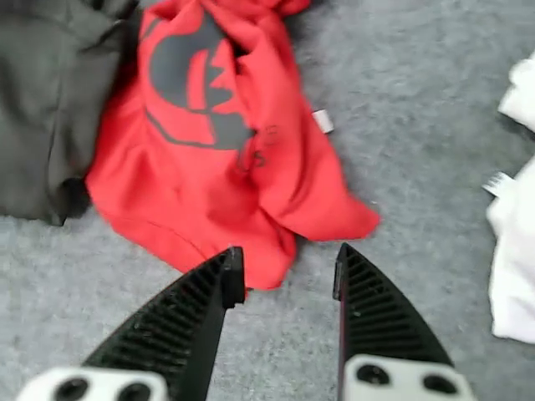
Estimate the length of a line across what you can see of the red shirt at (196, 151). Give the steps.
Actual size: about 14.8 cm
Opposite edges: (88, 186), (311, 114)
Size in pixels = sqrt((311 - 88)^2 + (186 - 114)^2) = 234 px
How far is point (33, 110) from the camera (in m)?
0.23
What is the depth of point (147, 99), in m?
0.20
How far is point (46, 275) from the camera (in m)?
0.28
